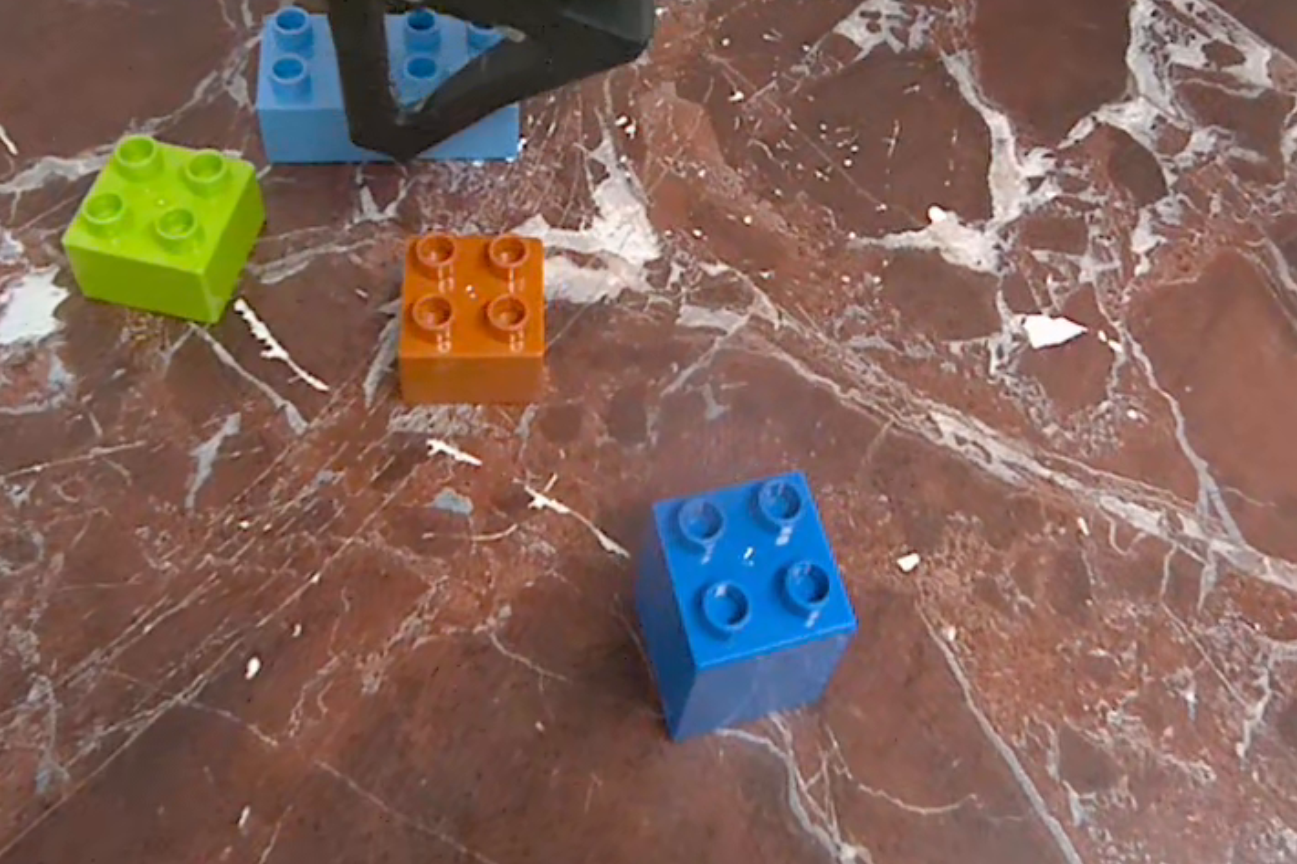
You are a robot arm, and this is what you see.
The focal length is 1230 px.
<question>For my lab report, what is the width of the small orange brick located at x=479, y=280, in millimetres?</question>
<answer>Around 31 mm, I'd say.</answer>
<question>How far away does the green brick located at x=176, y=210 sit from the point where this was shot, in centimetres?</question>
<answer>27.5 cm.</answer>
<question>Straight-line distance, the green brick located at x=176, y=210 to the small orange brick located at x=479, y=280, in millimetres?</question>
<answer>They're about 68 mm apart.</answer>
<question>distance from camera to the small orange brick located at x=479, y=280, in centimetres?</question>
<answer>Estimated at 28.2 cm.</answer>
